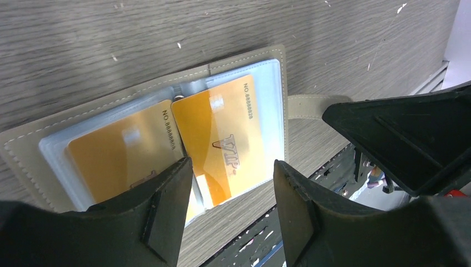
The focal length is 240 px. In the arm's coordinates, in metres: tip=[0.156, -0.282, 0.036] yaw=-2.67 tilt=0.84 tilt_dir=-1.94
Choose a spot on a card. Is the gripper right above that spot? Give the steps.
Card: pixel (216, 114)
Spot straight below the gripper: (215, 155)
Error right in the picture ≈ 0.002 m
Error up in the picture ≈ 0.028 m
Picture right, in the arm's axes = (cos(yaw), sin(yaw)) = (cos(-2.67), sin(-2.67)) = (-0.891, -0.454)
Picture up, in the arm's axes = (-sin(yaw), cos(yaw)) = (0.454, -0.891)
Move = error right * picture right + error up * picture up = 0.002 * (-0.891, -0.454) + 0.028 * (0.454, -0.891) = (0.011, -0.026) m
Goal = tip + move = (0.156, -0.282) + (0.011, -0.026) = (0.167, -0.308) m
Length of the move = sqrt(0.011^2 + (-0.026)^2) = 0.028 m
Lined up (within 0.02 m)? 0.028 >= 0.02, so no
